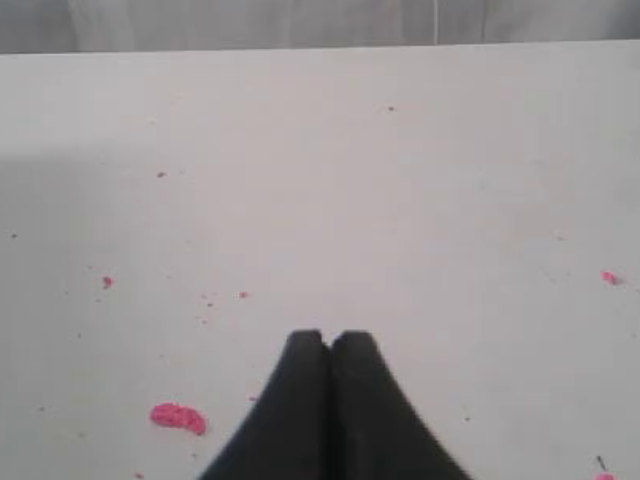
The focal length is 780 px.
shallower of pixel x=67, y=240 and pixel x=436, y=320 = pixel x=436, y=320
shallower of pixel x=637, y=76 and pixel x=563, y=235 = pixel x=563, y=235
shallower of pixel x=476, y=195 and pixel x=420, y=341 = pixel x=420, y=341
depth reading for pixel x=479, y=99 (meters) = 0.61
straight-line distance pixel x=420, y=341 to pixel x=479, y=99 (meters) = 0.28
